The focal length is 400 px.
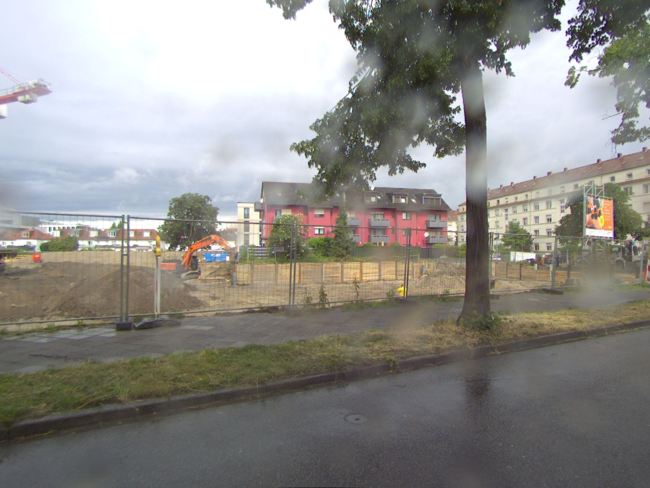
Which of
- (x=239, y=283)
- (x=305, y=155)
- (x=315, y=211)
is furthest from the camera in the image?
(x=315, y=211)

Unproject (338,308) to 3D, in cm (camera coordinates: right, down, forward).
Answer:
(32, 147, 951)

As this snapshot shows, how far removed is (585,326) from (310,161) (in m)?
6.37

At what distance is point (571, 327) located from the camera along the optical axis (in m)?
7.83

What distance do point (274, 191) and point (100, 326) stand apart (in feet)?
159

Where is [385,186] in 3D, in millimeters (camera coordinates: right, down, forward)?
(11526, -10527, 76608)

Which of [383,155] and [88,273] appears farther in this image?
[88,273]

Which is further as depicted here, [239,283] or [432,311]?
[239,283]

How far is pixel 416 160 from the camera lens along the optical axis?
30.4 feet

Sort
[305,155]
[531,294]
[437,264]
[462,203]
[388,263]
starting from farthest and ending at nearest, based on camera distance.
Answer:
[437,264]
[388,263]
[531,294]
[305,155]
[462,203]

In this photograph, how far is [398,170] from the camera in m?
9.27

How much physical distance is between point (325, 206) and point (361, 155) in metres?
60.0

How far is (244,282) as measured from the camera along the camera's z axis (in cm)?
4330

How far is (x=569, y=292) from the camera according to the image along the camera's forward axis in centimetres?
1376

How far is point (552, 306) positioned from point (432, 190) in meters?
66.5

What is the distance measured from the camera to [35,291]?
2545 cm

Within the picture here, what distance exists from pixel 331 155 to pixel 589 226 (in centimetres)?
1890

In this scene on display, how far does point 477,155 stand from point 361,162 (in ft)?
7.24

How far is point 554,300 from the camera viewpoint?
11471 mm

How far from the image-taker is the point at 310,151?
7.74 m

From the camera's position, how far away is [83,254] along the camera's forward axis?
74.8m

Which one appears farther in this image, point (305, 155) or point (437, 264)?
point (437, 264)

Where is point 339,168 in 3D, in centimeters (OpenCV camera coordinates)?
(25, -130, 714)
